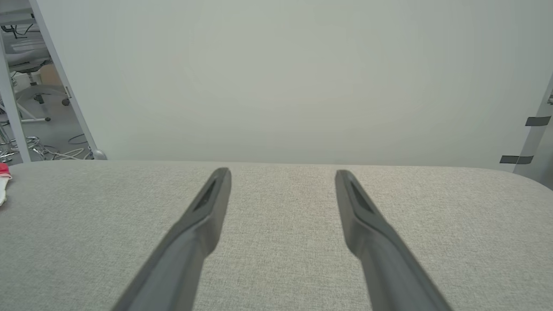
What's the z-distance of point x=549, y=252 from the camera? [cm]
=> 27.3
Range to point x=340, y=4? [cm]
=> 51.2
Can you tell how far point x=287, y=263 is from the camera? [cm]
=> 27.2
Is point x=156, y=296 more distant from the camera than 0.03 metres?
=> Yes
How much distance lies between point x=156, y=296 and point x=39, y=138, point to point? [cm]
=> 227.2
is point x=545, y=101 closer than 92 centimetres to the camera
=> Yes
